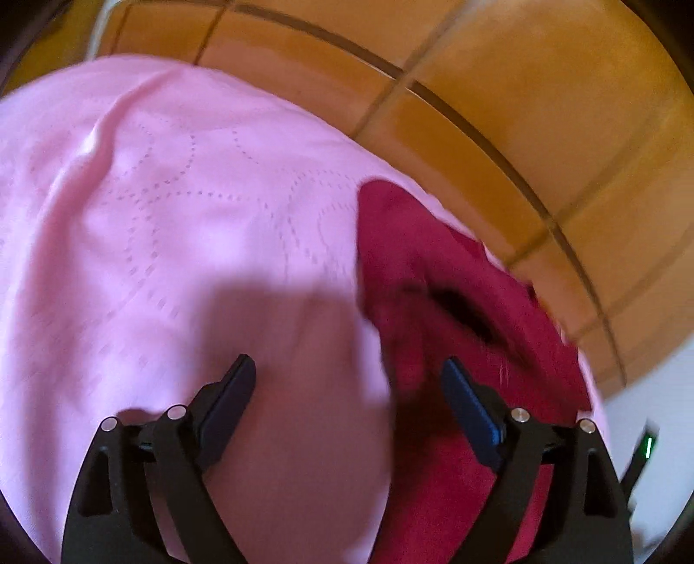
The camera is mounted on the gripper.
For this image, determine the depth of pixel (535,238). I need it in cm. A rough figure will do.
around 45 centimeters
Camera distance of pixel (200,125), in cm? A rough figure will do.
around 20 centimeters
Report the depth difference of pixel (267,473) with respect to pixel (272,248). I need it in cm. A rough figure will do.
around -8 centimeters
